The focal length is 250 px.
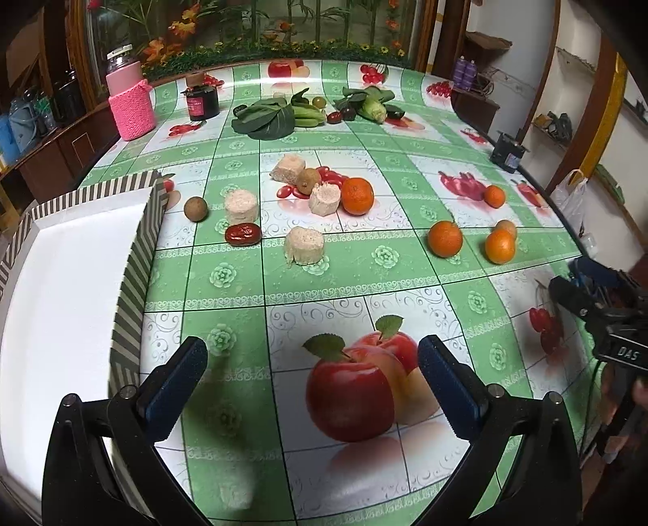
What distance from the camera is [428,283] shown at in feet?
0.591

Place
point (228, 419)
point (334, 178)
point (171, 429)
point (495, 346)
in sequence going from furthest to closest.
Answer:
point (334, 178)
point (495, 346)
point (228, 419)
point (171, 429)

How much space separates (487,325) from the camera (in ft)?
0.516

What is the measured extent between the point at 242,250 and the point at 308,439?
0.465ft

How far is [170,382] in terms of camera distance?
0.237 feet

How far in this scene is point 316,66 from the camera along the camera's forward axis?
41.9cm

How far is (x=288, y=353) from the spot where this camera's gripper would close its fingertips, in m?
0.026

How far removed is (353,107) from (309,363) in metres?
0.395

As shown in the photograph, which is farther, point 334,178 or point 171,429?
point 334,178

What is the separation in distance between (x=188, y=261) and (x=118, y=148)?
1.149 feet

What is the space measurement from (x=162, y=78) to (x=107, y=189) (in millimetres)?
1118

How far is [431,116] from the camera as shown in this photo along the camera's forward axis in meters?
0.443

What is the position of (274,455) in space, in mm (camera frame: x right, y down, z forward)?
(-21, 104, 107)

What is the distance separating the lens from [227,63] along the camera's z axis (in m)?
0.846

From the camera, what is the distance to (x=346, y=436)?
0.115 metres

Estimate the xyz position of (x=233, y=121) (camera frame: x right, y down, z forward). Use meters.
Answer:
(-0.123, -0.225, 0.332)

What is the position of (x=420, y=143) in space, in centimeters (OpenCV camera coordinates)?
(17.0, -19.2, 33.3)

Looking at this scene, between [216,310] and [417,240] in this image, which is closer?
[216,310]

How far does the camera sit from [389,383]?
0.440 ft

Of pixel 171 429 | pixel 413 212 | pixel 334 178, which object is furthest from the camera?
pixel 334 178

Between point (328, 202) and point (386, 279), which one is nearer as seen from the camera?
point (386, 279)

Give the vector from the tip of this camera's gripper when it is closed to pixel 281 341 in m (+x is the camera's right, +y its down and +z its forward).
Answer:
(-0.018, 0.012, 0.017)

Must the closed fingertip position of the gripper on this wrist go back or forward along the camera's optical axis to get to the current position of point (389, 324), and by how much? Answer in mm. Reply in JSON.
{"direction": "forward", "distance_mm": 28}

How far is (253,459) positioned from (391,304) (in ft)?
0.443

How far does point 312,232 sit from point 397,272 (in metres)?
0.072

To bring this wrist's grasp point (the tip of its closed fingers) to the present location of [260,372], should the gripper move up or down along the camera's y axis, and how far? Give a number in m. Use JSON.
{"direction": "down", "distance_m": 0.028}

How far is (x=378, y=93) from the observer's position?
37.2 cm
